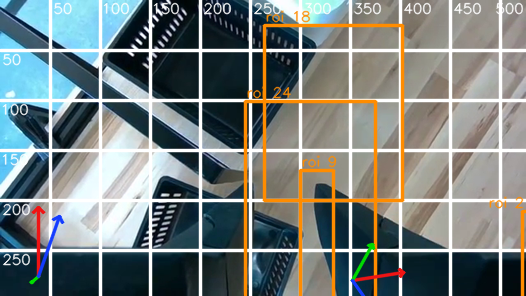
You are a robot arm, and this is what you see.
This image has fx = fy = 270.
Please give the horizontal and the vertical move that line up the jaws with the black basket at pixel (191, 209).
100 millimetres left / 120 millimetres down.

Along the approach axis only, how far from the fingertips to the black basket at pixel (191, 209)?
179 millimetres.

